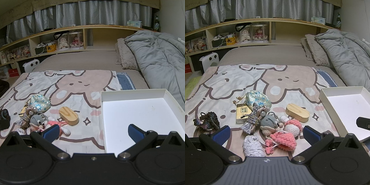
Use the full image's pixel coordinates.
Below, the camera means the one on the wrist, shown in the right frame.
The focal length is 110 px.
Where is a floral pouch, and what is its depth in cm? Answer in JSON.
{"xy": [258, 99], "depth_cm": 38.8}
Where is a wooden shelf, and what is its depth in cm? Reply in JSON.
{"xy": [240, 43], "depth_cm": 109.4}
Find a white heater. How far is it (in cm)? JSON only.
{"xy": [209, 62], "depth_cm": 99.0}
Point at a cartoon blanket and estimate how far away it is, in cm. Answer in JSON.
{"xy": [231, 81], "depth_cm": 54.1}
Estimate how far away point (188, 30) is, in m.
1.04
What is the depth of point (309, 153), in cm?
6.5
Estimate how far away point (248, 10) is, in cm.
101.5
